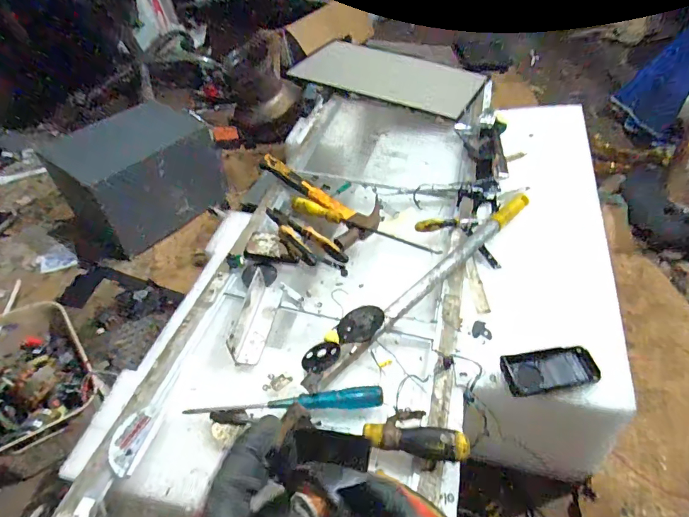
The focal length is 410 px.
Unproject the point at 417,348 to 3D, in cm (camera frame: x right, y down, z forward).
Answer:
(10.6, 12.9, 57.9)

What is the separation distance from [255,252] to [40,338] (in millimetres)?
540

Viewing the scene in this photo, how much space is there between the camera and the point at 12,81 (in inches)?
59.44

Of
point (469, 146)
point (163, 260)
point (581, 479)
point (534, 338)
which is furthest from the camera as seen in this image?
point (163, 260)

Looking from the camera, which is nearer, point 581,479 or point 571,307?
point 571,307

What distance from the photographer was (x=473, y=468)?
2.259 ft

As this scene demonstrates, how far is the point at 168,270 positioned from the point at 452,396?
82.7 centimetres

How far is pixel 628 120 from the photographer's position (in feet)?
4.455

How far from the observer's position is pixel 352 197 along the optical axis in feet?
2.578

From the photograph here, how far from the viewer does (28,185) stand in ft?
4.378

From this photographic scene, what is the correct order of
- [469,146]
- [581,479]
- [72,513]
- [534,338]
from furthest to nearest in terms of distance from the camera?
[469,146] → [581,479] → [534,338] → [72,513]

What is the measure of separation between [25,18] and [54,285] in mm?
1038

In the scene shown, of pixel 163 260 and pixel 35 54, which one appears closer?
pixel 163 260

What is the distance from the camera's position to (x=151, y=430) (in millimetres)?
502

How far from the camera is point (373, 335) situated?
55.9 cm

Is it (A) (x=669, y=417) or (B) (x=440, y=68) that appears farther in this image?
(B) (x=440, y=68)

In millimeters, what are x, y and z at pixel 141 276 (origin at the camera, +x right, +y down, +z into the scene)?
(-530, 47, 1081)

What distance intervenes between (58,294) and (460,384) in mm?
1044

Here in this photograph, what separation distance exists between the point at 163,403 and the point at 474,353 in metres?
0.424

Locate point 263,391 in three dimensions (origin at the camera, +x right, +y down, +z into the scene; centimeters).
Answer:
(-10.4, 17.3, 53.1)

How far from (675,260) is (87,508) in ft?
4.393

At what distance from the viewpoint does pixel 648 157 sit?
4.132ft

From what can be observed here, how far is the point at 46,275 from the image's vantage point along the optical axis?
1096 mm
